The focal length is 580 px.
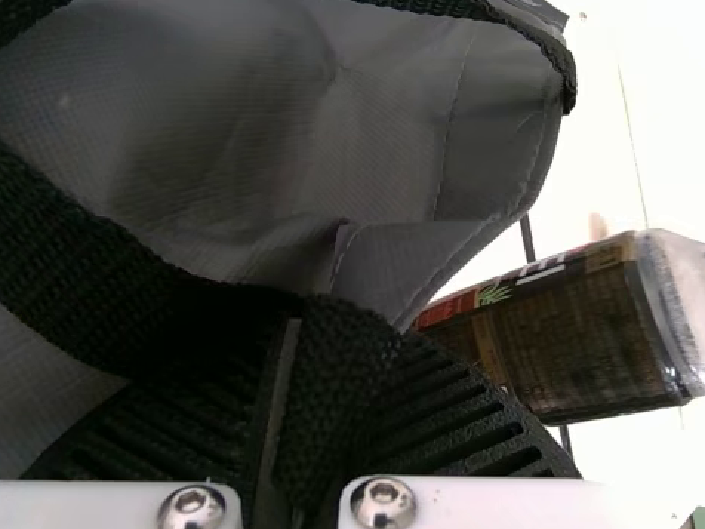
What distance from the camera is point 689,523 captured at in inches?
91.06

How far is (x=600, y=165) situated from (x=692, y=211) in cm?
15.0

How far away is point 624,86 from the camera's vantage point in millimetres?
798

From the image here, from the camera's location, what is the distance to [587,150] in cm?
70.2

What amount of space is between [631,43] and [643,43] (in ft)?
0.053

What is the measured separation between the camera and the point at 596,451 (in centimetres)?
62.7

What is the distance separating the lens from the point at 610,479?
0.643 meters

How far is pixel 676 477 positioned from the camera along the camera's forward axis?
748mm

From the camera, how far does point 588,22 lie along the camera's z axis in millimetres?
756

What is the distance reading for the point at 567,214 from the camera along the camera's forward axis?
2.137 ft

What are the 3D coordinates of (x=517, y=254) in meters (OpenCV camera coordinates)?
(0.165, -0.010, 0.576)

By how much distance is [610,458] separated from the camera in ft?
2.115

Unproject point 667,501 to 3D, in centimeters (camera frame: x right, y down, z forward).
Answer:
(40.5, 30.5, 72.3)

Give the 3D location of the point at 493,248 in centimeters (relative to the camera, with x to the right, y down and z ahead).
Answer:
(13.5, -1.5, 54.9)
